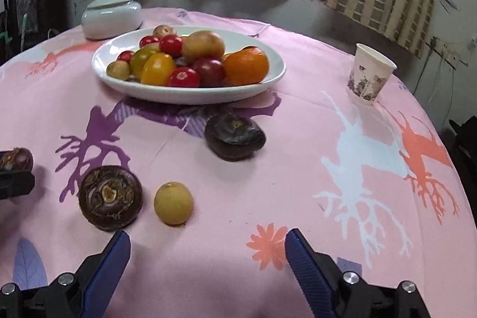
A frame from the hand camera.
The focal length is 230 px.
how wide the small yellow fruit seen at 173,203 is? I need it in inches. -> It's about 1.0 in across.
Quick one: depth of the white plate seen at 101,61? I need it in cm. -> 24.5 cm, roughly.
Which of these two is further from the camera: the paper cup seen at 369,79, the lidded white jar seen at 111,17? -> The lidded white jar, it's more distant.
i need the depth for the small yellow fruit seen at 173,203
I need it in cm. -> Roughly 13.2 cm.
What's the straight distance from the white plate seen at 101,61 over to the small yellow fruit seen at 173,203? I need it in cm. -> Approximately 23.1 cm.
